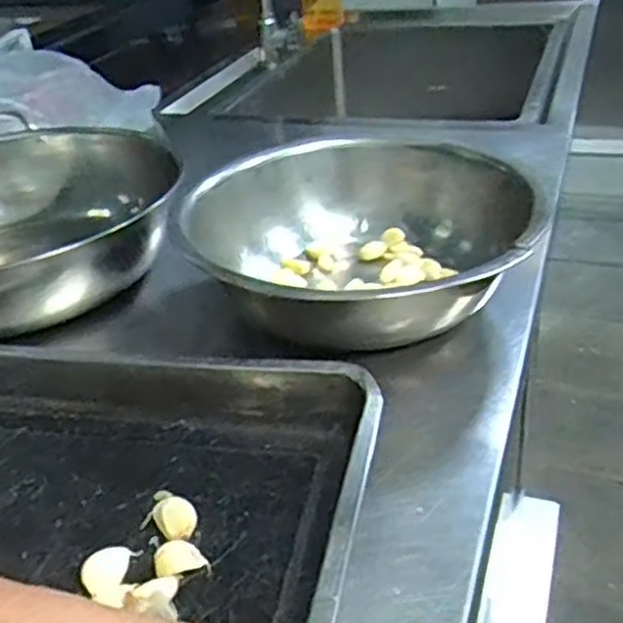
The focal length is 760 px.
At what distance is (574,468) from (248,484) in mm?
1058

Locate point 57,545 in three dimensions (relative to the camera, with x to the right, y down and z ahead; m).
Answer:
(-0.156, 0.144, 0.464)

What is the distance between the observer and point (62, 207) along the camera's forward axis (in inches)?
31.14

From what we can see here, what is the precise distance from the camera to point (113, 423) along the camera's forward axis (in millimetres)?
549

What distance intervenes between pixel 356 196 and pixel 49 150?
1.013 ft

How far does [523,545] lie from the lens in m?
1.193

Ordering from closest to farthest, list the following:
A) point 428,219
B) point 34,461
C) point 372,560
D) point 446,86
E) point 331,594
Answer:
1. point 331,594
2. point 372,560
3. point 34,461
4. point 428,219
5. point 446,86

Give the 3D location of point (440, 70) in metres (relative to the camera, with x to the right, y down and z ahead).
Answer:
(0.237, -0.445, 1.394)

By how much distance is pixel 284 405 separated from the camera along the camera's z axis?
1.681 ft

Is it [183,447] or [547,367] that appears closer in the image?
[183,447]

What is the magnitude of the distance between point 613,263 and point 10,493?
1.736m

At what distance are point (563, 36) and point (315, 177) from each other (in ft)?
2.097

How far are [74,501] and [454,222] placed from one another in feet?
1.286

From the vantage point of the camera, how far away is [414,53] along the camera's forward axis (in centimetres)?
142.0

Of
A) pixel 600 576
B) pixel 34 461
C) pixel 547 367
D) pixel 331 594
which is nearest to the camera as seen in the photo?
pixel 331 594

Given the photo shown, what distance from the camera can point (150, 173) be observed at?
760 mm

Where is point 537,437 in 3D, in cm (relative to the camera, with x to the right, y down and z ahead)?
(41.7, 23.3, 140.4)

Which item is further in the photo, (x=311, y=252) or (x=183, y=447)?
(x=311, y=252)

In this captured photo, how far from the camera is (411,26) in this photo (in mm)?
1395

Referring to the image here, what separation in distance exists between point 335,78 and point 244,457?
3.604 ft

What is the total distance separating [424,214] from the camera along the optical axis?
0.690 meters

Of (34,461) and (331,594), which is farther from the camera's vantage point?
(34,461)

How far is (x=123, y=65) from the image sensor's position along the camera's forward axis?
140.3 centimetres
